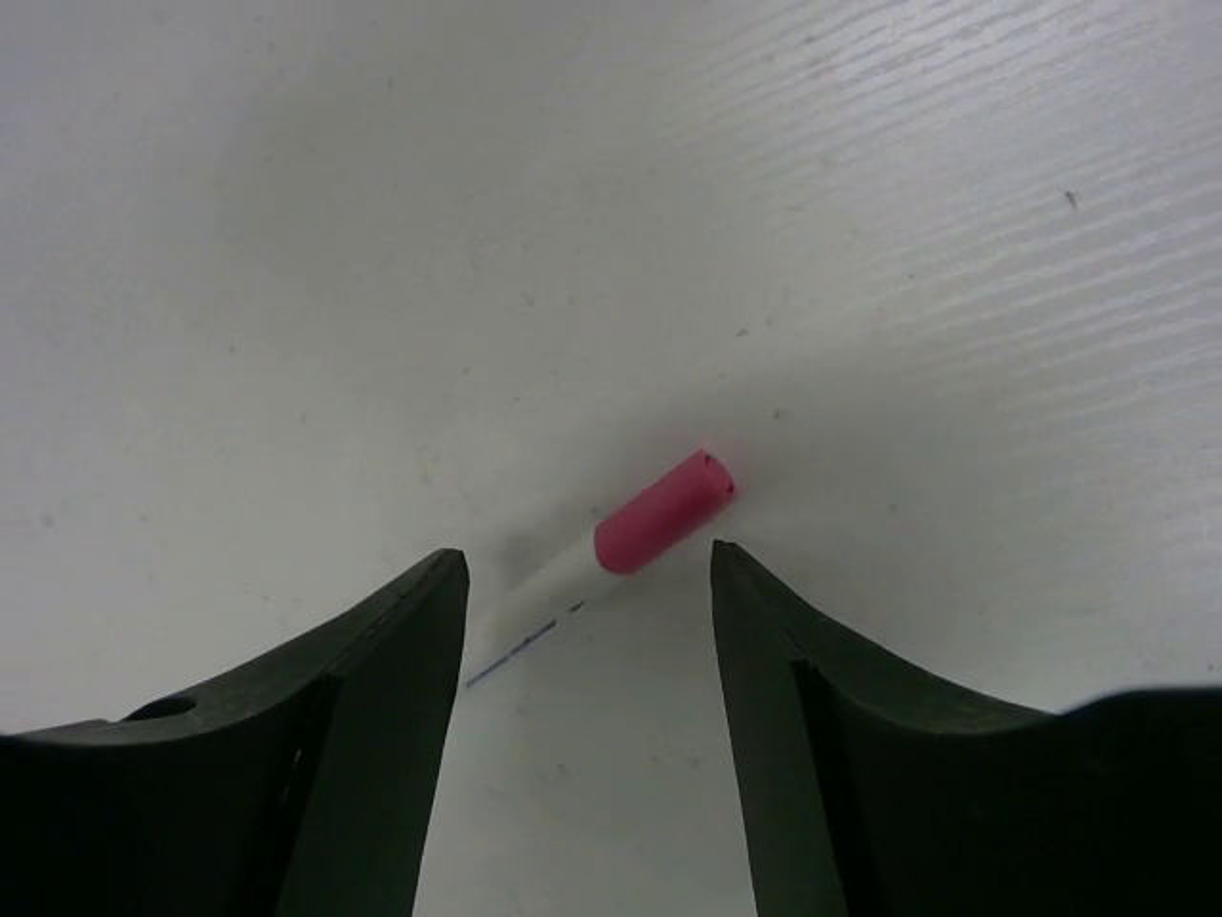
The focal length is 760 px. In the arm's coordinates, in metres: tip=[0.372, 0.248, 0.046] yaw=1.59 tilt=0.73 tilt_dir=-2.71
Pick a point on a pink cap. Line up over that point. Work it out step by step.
Pink cap: pixel (690, 495)
Where the gripper would land: (606, 544)
Offset right in the picture ≈ 0.017 m
Offset up in the picture ≈ 0.011 m
Picture right, in the arm's axes = (cos(yaw), sin(yaw)) = (cos(1.59), sin(1.59)) = (-0.019, 1.000)
Picture up, in the arm's axes = (-sin(yaw), cos(yaw)) = (-1.000, -0.019)
Move = offset right × picture right + offset up × picture up = 0.017 × (-0.019, 1.000) + 0.011 × (-1.000, -0.019) = (-0.011, 0.017) m
New position = tip + move = (0.372, 0.248) + (-0.011, 0.017) = (0.361, 0.265) m
Distance to move = √((-0.011)² + 0.017²) = 0.02025 m
Lined up before the move (within 0.02 m)? 0.02025 ≥ 0.02, so no
